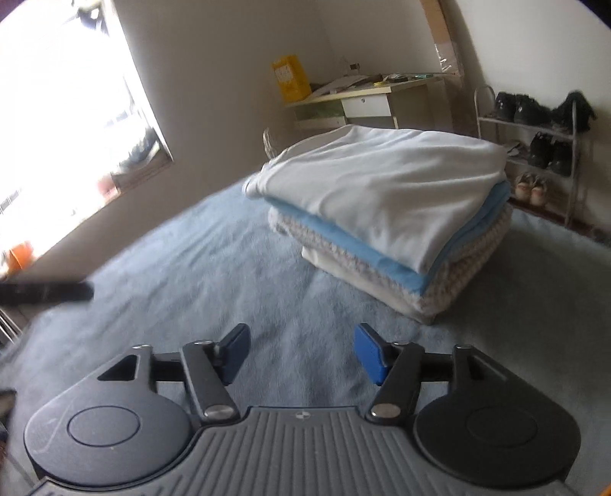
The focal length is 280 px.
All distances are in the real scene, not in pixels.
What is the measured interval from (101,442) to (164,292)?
1.840ft

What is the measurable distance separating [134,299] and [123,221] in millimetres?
1037

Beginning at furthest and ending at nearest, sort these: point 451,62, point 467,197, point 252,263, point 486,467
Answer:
point 451,62
point 252,263
point 467,197
point 486,467

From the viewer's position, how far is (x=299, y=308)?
1.294ft

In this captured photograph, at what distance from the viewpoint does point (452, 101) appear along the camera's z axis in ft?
3.426

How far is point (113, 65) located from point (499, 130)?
254.6cm

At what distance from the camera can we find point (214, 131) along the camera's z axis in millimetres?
1418

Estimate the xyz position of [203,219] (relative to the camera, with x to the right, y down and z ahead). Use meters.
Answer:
(-0.295, -0.118, 0.793)

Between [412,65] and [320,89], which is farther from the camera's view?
[320,89]

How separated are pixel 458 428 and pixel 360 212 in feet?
0.792

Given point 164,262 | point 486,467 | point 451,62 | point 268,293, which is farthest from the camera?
point 451,62

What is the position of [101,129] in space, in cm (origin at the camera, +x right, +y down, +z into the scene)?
(-152.3, -97.9, 156.9)

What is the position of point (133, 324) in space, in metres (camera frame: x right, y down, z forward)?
(-0.339, 0.130, 0.482)

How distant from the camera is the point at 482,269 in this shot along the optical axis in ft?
1.102

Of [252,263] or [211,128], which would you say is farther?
[211,128]

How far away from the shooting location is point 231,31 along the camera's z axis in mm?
1219

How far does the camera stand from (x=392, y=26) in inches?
41.71

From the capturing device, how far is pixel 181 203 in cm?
147.0

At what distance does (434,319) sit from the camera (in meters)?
0.304

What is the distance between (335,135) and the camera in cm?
45.4

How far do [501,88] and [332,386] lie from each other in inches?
51.92

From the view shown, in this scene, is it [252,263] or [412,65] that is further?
[412,65]

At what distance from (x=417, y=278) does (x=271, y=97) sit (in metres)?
1.588
